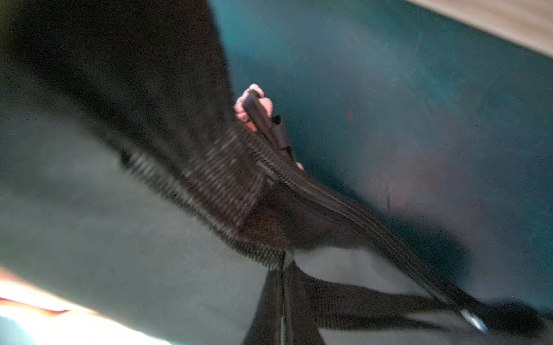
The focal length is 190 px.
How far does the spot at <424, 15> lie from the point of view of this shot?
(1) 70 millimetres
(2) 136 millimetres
2
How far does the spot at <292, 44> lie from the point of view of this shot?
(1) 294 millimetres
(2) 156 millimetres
2
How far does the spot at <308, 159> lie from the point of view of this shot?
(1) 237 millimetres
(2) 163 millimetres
2
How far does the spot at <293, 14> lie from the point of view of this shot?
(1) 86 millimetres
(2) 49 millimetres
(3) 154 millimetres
3
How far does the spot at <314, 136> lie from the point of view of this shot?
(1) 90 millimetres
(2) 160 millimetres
2
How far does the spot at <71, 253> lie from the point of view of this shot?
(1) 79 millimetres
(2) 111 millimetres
1
